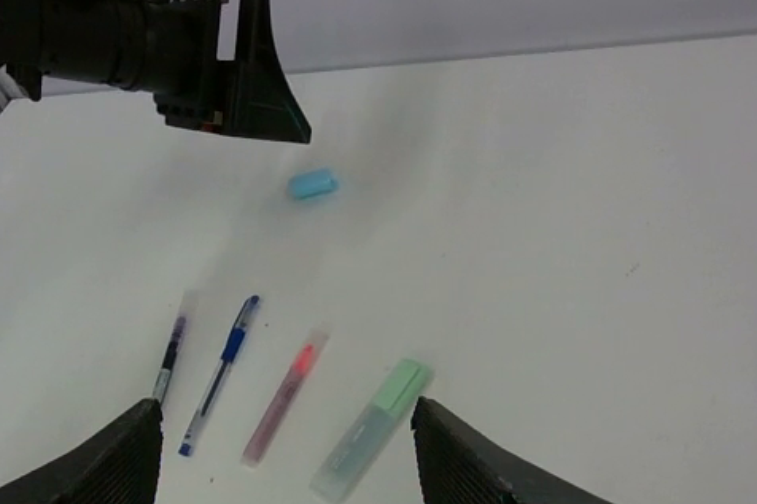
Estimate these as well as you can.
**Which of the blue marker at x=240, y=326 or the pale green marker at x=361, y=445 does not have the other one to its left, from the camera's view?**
The blue marker.

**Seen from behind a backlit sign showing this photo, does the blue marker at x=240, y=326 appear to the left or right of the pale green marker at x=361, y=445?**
Right.

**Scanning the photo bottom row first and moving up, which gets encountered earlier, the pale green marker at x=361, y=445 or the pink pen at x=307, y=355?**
The pale green marker.

